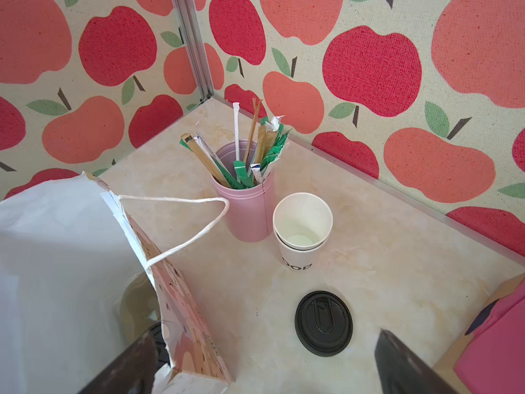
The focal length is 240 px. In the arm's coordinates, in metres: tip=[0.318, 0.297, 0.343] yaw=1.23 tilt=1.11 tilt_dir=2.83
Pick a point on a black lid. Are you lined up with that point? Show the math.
Black lid: pixel (322, 316)
Spot straight below the gripper: (276, 383)
Error right in the image ≈ 0.076 m
Error up in the image ≈ 0.079 m
Image right, in the arm's axes = (cos(yaw), sin(yaw)) = (cos(1.23), sin(1.23)) = (0.334, 0.942)
Image up, in the arm's axes = (-sin(yaw), cos(yaw)) = (-0.942, 0.334)
Move = error right · image right + error up · image up = 0.076 · (0.334, 0.942) + 0.079 · (-0.942, 0.334) = (-0.049, 0.098) m
Goal = tip + move = (0.318, 0.297) + (-0.049, 0.098) = (0.269, 0.395) m
Length of the move = √((-0.049)² + 0.098²) = 0.110 m
Lined up (within 0.02 m)? 0.110 ≥ 0.02, so no
